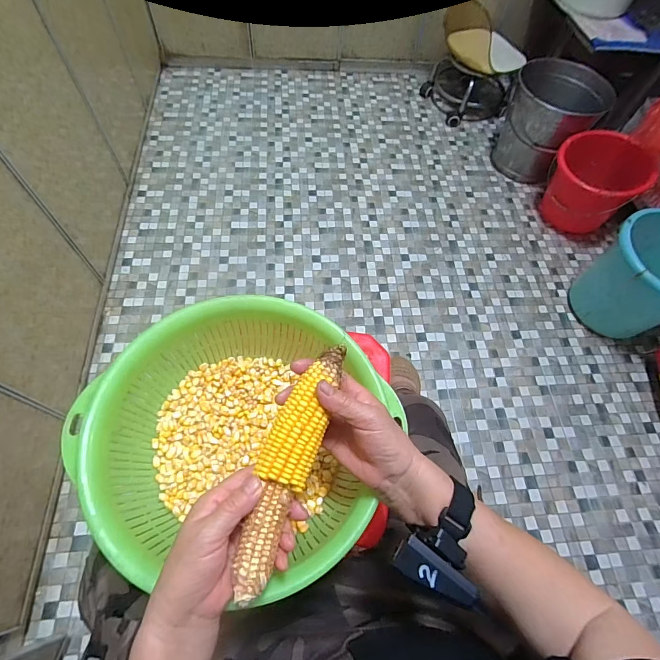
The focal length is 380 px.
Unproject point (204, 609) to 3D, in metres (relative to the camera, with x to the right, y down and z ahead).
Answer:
(-0.098, 0.219, 0.296)

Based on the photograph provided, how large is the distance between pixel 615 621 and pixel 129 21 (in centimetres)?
189.0

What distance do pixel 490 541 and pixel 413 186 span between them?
4.324 feet

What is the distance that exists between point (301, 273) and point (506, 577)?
99.9cm

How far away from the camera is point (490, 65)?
55.18 inches

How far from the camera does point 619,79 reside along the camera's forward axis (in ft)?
4.760

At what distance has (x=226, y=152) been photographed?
4.697 feet

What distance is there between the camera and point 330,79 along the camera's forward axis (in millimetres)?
1698

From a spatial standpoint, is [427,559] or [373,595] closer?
[427,559]

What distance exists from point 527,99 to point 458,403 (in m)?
1.072

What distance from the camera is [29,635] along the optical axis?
2.503 feet

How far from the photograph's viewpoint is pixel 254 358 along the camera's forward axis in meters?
0.523

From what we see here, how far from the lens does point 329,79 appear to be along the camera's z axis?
66.84 inches

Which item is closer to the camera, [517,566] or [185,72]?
[517,566]

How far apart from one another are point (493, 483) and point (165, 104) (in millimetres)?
1784

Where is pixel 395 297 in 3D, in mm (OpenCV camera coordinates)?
(205, -103, 1186)

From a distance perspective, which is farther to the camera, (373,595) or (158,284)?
(158,284)

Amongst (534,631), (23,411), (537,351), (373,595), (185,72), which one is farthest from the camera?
(185,72)

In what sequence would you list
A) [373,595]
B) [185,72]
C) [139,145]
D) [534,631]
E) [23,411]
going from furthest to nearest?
[185,72] > [139,145] > [23,411] > [373,595] > [534,631]

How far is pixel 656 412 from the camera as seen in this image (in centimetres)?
105.6

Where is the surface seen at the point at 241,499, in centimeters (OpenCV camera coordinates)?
(-7.3, 14.1, 31.4)

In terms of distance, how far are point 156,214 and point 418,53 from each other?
1384mm

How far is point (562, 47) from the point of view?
1.423 meters
